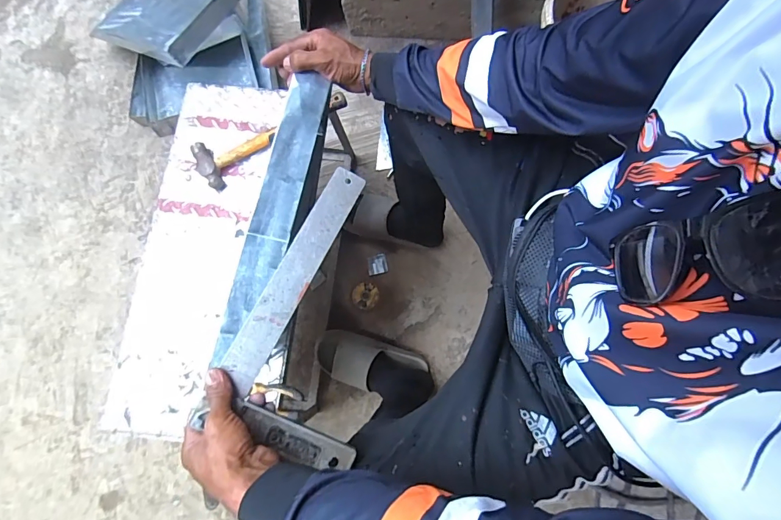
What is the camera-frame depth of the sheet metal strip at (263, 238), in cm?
50.4
